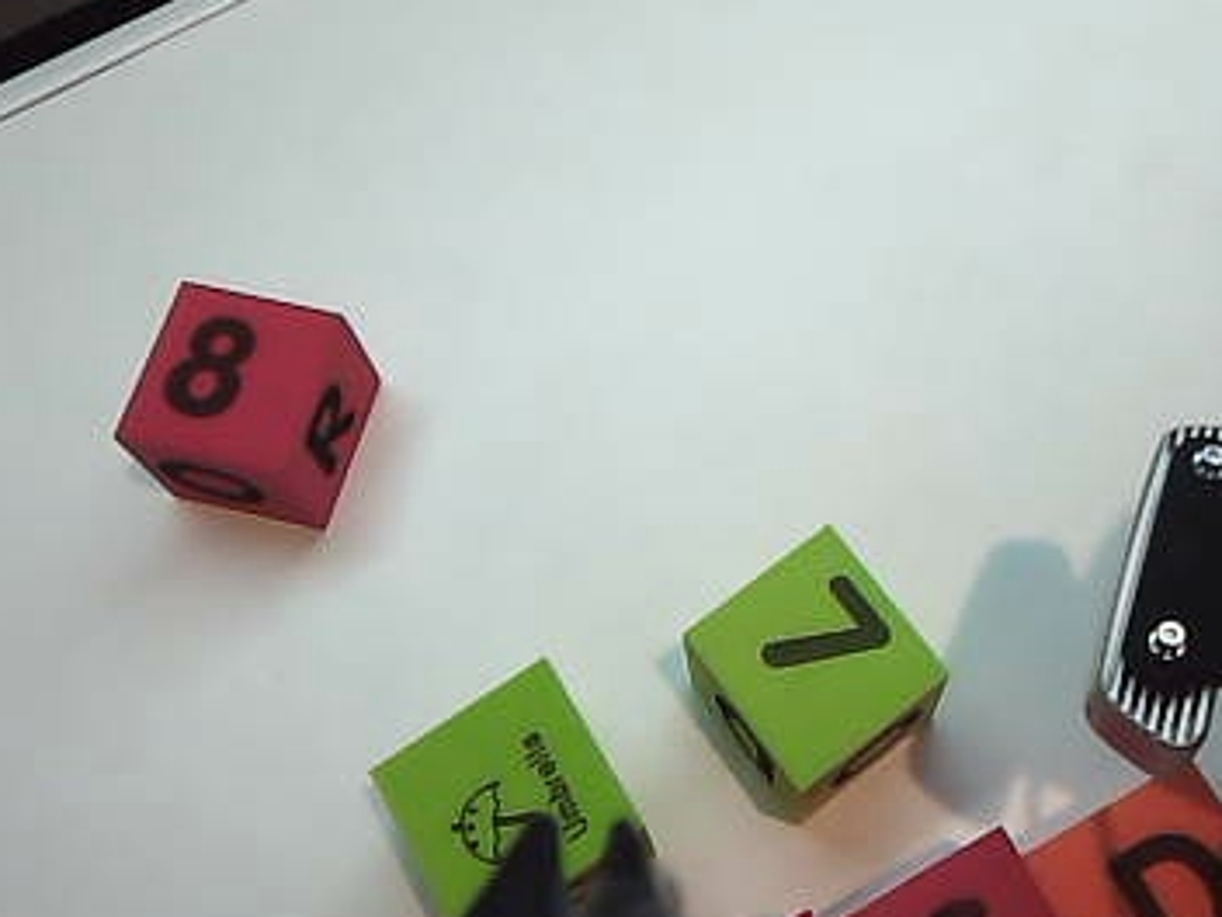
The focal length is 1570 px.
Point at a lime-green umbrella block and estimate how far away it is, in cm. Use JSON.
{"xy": [505, 786], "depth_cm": 39.6}
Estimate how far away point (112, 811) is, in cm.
44.5
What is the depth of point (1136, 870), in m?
0.38
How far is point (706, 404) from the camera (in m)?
0.50
